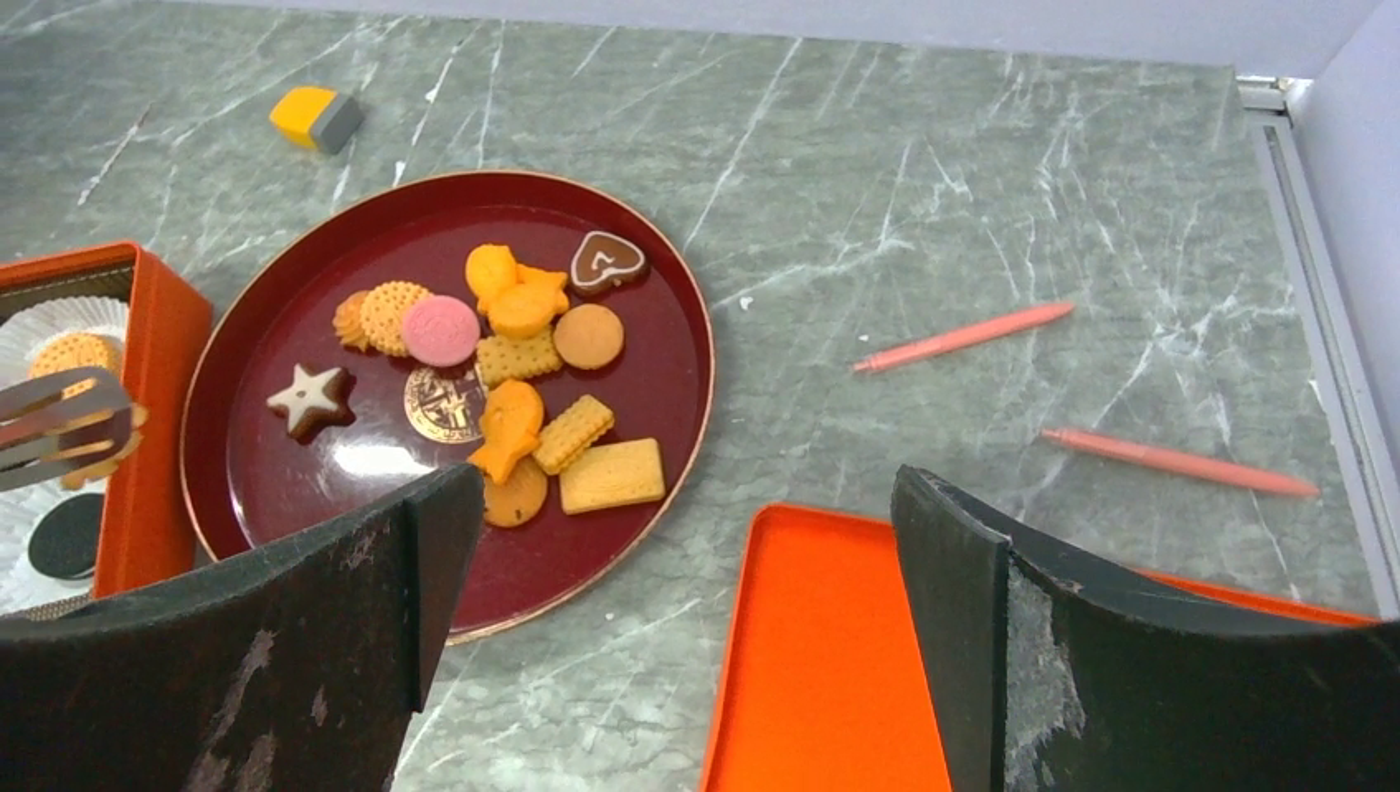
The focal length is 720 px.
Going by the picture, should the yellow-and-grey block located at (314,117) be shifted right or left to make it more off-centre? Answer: left
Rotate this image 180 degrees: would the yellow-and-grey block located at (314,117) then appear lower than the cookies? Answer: yes
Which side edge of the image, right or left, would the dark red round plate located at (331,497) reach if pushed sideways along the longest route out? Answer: right
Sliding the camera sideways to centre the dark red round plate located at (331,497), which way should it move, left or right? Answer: left
